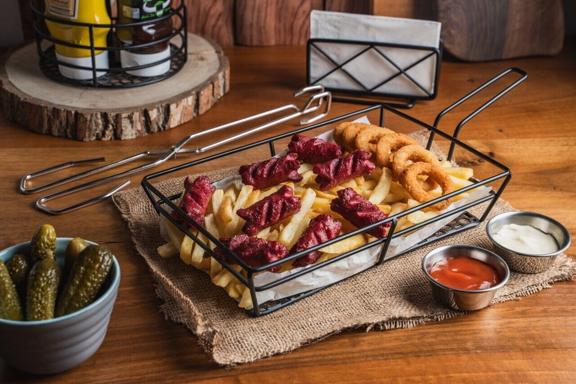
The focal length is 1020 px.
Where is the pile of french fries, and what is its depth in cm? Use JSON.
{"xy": [298, 221], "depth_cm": 78.3}
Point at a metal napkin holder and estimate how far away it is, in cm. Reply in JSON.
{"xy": [372, 89], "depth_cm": 111.9}
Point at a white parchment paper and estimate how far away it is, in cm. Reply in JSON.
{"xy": [349, 261], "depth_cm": 77.3}
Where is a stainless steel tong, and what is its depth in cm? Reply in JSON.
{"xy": [174, 150], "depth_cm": 95.7}
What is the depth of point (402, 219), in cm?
80.0
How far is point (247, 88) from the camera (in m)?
1.15
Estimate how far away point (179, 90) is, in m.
1.05
